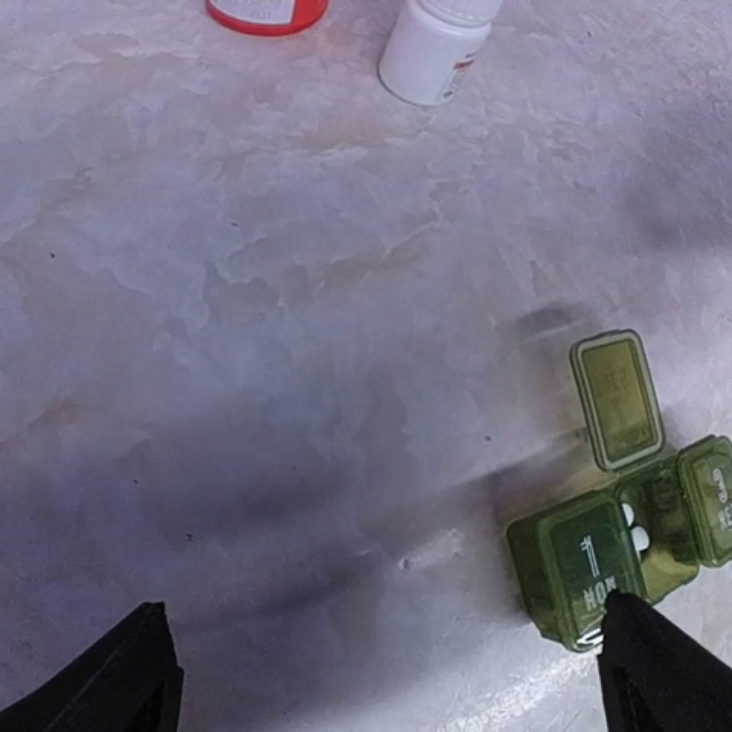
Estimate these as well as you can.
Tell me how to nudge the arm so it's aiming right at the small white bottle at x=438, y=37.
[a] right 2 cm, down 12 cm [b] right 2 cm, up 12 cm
b

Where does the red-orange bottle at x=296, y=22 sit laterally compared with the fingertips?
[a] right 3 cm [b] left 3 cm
b

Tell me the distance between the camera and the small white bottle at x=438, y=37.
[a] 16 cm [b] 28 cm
a

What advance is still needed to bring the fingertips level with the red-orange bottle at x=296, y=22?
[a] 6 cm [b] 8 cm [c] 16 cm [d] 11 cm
c

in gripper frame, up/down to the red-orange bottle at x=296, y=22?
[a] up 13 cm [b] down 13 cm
a

